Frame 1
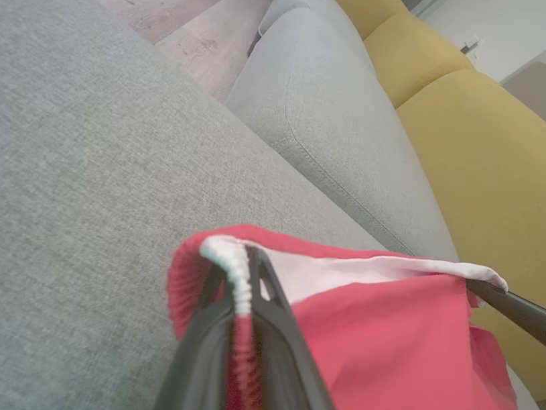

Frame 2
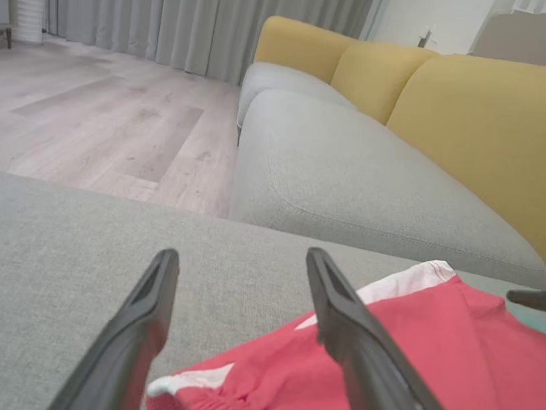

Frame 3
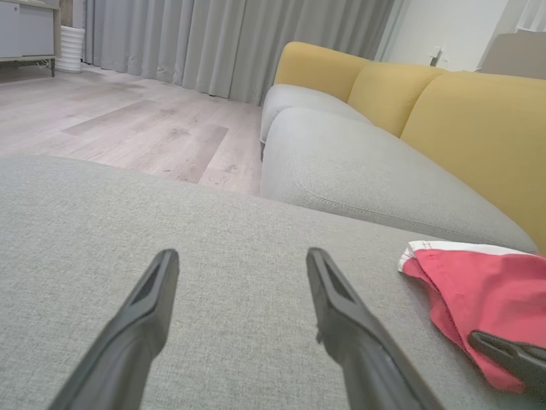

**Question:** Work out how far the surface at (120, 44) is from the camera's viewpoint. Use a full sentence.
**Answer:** By my estimate, the surface at (120, 44) is 3.41 m from the camera.

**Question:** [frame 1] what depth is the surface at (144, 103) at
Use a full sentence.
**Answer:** In camera coordinates, the surface at (144, 103) has a depth of 0.19 m.

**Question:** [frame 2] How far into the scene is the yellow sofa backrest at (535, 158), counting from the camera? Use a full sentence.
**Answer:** Relative to the camera, the yellow sofa backrest at (535, 158) sits at a depth of 0.78 m.

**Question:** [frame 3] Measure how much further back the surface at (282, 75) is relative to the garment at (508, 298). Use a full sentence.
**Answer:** Measured from the camera, the surface at (282, 75) sits behind the garment at (508, 298) by 2.58 m.

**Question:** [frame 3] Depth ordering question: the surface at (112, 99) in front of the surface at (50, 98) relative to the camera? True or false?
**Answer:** false

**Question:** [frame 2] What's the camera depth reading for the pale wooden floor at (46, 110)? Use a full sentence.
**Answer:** From where the picture was taken, the pale wooden floor at (46, 110) is about 1.42 m away.

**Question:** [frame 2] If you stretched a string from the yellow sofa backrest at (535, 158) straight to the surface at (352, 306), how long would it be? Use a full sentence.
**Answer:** A string stretched from the yellow sofa backrest at (535, 158) to the surface at (352, 306) would measure 0.91 m.

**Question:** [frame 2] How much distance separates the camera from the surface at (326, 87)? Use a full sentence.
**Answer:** The surface at (326, 87) lies at roughly 2.02 m from the camera.

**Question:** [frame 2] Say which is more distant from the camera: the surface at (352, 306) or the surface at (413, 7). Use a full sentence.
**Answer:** Seen from the camera, of the surface at (352, 306) and the surface at (413, 7) the further one is the surface at (413, 7).

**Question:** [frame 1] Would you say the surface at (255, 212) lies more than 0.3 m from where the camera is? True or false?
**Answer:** false

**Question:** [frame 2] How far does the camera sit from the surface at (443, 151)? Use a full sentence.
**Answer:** The estimated depth of the surface at (443, 151) from the camera is 1.11 m.

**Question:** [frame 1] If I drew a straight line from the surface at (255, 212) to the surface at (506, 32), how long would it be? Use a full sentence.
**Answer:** The surface at (255, 212) and the surface at (506, 32) are 2.27 m apart.

